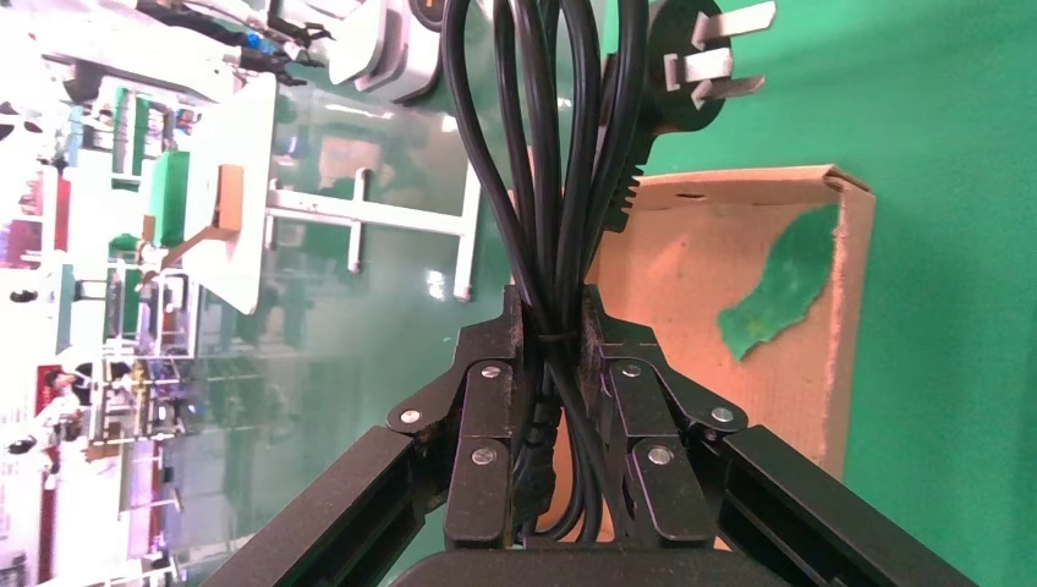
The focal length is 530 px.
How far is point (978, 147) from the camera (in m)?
0.232
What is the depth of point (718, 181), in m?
0.281
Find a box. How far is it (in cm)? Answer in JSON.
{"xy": [773, 394], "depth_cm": 29.5}
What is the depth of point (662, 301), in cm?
34.8
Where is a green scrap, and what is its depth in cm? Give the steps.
Position in the image: (777, 294)
Opposite edges: (764, 265), (812, 302)
Apparent size = √((812 - 764)² + (302 - 265)²) = 61 px
True size ≈ 3.1 cm
Distance from the camera = focal length · true size / apparent size = 530 · 3.1 / 61 = 26.9 cm
